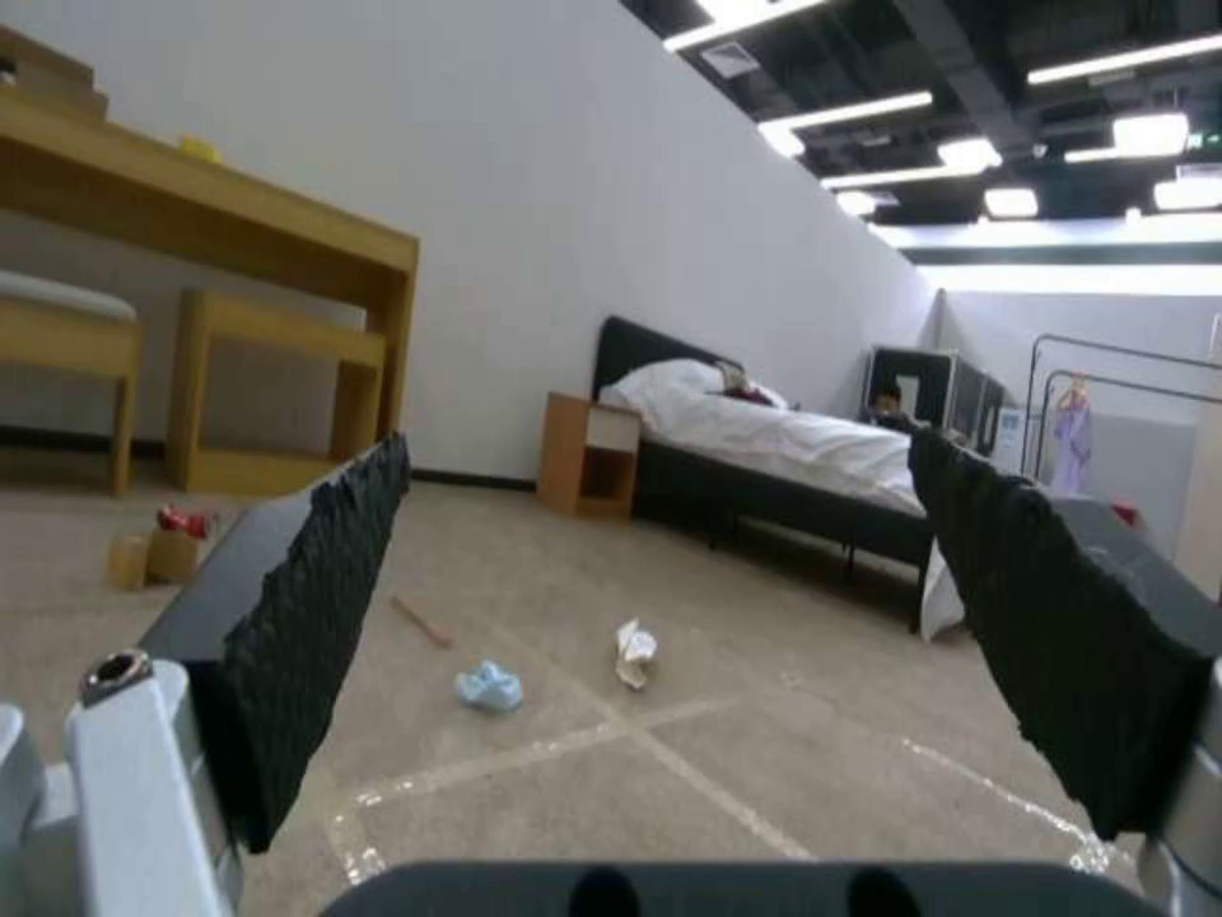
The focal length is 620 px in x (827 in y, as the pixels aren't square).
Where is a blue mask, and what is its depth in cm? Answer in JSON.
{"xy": [488, 689], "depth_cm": 107.0}
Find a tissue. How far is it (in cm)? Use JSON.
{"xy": [633, 651], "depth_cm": 133.7}
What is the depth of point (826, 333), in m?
5.192
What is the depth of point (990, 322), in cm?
616.1
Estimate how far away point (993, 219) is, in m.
7.595
